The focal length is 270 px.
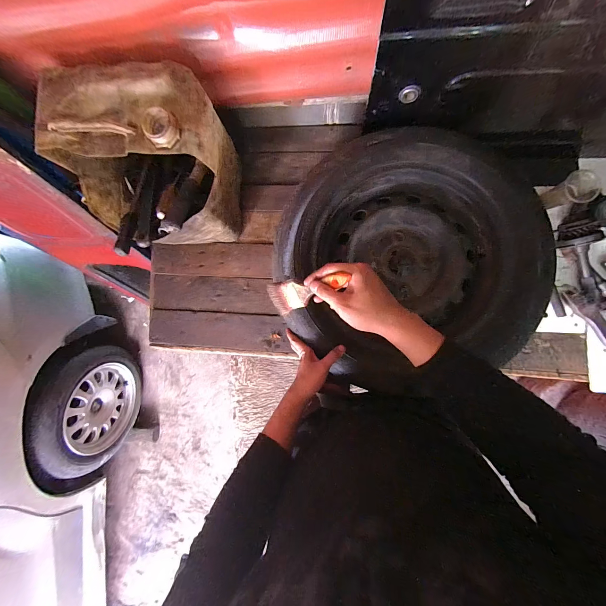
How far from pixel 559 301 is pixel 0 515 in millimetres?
1773

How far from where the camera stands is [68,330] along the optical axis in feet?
3.650

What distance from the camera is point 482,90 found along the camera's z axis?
457 mm

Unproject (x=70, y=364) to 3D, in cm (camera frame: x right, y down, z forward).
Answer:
(-97.1, 25.7, 111.5)

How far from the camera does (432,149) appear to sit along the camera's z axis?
52.6 cm

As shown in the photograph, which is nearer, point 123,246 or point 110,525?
point 123,246

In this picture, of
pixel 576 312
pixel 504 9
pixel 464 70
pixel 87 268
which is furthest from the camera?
pixel 87 268

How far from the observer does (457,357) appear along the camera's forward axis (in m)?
0.507

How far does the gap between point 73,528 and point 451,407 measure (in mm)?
1589

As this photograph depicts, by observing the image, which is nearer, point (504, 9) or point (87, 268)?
point (504, 9)

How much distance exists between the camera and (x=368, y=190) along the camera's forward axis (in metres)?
0.560

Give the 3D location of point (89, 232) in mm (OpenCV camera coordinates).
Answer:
(-578, -190, 722)

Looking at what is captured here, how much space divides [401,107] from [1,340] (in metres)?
1.363

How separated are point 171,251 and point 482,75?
766 millimetres

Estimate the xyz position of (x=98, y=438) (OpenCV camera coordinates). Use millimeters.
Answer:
(-949, 631, 1240)

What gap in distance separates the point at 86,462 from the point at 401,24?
1727 millimetres

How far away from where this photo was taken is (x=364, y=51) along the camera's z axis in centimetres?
48.2

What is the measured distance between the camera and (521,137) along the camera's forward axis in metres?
0.467

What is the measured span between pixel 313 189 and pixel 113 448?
154.0cm

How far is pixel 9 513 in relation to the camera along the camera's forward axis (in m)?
0.906

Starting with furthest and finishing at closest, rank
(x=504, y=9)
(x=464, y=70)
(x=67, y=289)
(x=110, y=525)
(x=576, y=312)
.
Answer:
(x=110, y=525), (x=67, y=289), (x=576, y=312), (x=464, y=70), (x=504, y=9)

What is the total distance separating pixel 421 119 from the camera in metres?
0.509

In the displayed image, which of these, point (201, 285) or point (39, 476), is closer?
point (201, 285)
